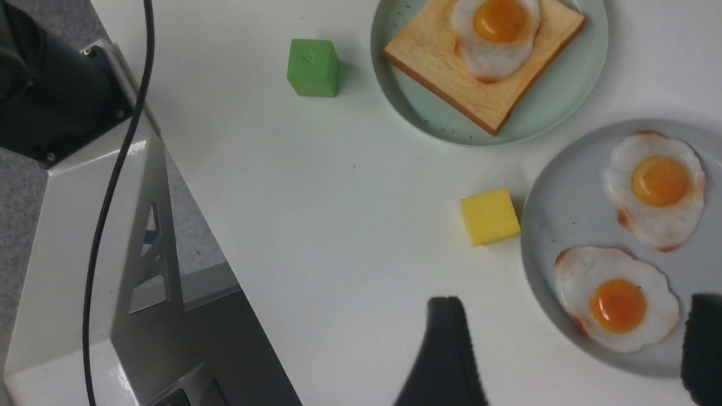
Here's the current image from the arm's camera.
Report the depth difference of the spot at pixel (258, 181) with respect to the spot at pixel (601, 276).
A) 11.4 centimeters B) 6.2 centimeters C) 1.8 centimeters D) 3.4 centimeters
B)
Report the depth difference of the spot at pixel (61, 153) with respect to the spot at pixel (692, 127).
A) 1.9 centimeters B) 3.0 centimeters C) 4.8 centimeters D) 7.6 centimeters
D)
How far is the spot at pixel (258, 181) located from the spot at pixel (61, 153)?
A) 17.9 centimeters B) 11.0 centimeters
A)
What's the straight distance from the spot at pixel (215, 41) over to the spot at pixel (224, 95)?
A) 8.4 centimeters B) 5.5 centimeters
B)
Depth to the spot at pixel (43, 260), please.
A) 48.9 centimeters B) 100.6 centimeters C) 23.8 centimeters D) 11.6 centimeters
A)
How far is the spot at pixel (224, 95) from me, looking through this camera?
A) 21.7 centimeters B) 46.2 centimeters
B)
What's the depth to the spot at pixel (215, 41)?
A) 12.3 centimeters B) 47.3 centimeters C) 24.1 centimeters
B)
